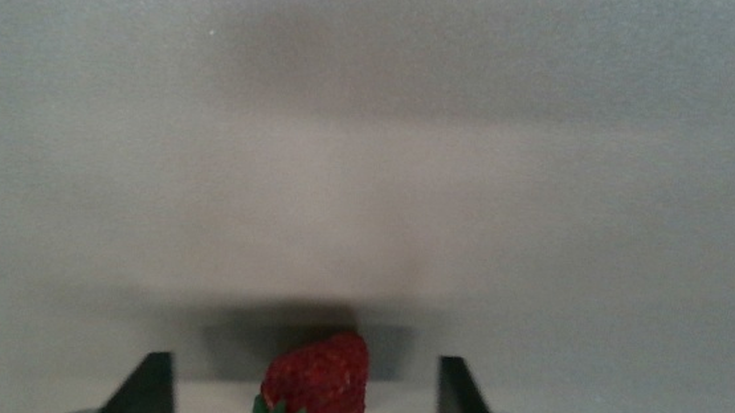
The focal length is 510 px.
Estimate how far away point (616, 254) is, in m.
0.15
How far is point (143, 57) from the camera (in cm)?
12.6
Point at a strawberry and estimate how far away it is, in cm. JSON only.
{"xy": [309, 404], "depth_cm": 13.9}
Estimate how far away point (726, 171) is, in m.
0.14
